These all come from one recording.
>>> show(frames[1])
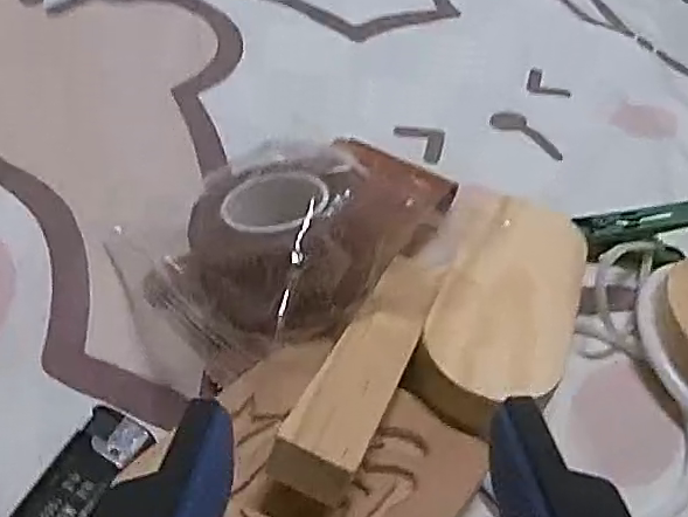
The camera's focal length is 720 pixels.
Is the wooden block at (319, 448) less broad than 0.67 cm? No
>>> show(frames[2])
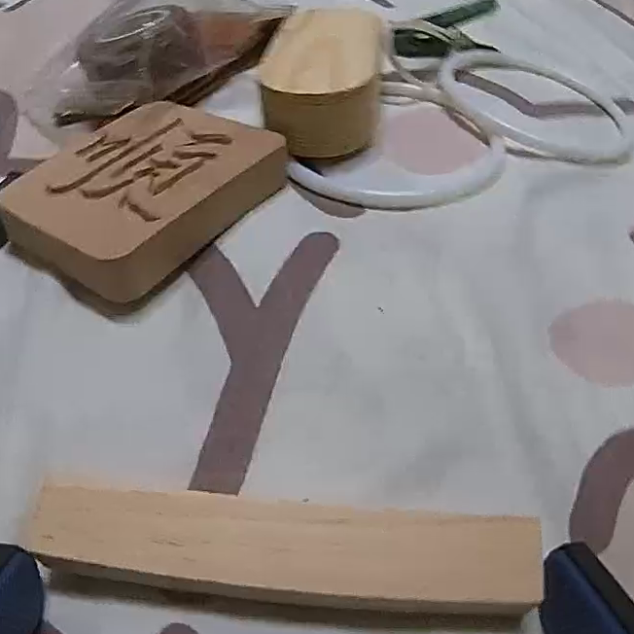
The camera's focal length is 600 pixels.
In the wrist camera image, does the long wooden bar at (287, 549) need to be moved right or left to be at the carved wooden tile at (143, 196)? left
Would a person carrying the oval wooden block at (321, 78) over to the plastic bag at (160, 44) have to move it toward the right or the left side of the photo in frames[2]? left
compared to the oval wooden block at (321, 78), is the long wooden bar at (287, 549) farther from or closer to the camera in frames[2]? closer
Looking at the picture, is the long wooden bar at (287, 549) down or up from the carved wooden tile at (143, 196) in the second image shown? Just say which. down
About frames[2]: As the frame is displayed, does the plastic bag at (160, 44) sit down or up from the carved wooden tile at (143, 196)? up
